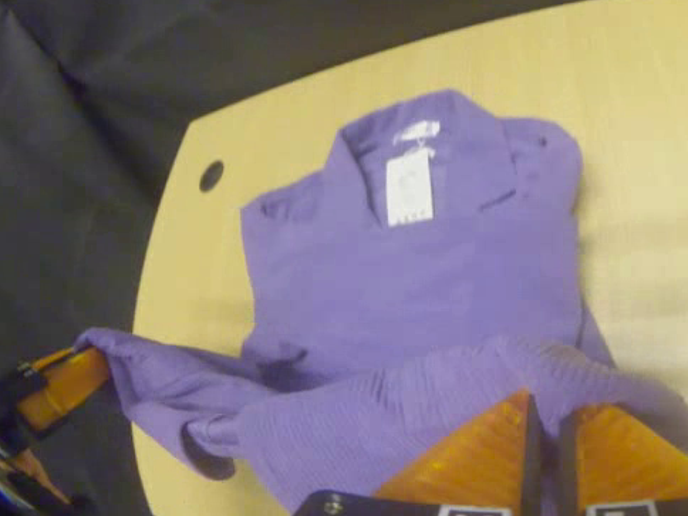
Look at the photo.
(1) Camera-to-garment located at [420, 275] range? Roughly is fine. Tell me briefly.
Solution: Roughly 39 centimetres.
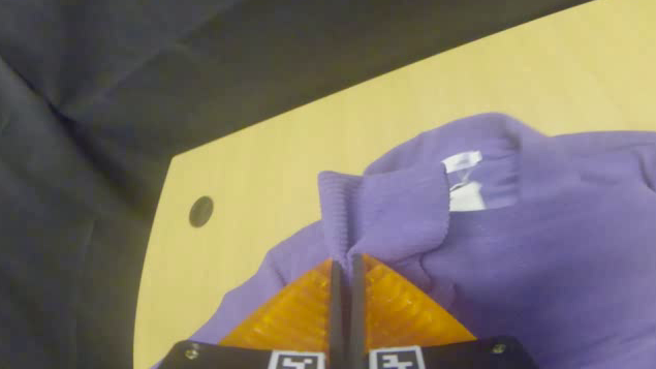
(2) Camera-to-garment located at [559, 257] range? Roughly is fine. Tell me briefly.
Solution: Roughly 18 centimetres.
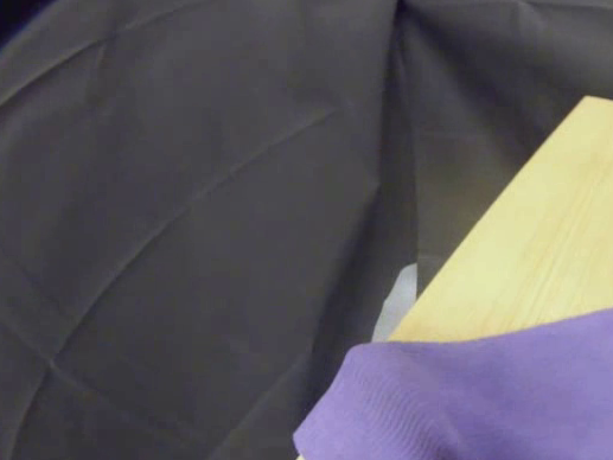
(3) Camera-to-spot at [262, 264] range? Roughly is fine. Tell me briefly.
Solution: Roughly 70 centimetres.
